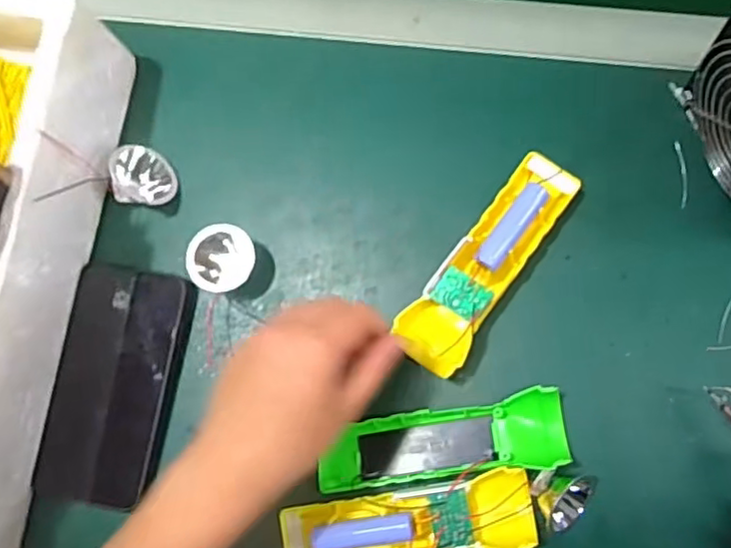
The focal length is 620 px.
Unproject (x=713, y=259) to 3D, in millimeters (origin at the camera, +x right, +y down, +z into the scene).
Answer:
(241, -11, 400)

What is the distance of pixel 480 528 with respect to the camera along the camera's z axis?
1.258ft

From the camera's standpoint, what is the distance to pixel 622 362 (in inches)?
15.71

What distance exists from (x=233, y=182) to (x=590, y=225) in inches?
10.32

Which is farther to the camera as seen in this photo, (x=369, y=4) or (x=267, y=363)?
(x=369, y=4)

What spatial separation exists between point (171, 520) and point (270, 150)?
0.893 ft

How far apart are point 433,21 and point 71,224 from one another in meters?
0.295

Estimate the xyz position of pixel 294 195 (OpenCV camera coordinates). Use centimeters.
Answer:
(-4.9, -5.6, 47.2)

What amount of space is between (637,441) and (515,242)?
6.23 inches

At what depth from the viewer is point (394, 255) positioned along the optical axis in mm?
452

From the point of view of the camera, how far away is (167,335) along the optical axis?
454mm

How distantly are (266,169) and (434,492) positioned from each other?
263mm

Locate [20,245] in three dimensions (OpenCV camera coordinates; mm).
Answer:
(-209, -15, 420)

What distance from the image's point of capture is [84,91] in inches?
18.13

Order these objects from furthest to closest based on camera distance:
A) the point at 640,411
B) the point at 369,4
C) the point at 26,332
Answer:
the point at 369,4 > the point at 26,332 > the point at 640,411

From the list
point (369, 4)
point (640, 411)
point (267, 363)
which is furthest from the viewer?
point (369, 4)

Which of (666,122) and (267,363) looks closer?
(267,363)

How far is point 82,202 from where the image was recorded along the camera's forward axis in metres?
0.468

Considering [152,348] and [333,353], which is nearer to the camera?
[333,353]

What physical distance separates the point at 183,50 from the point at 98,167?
109 millimetres

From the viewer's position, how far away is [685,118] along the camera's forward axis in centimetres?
41.9

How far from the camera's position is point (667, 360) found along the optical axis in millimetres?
392

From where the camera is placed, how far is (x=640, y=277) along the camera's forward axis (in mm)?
407
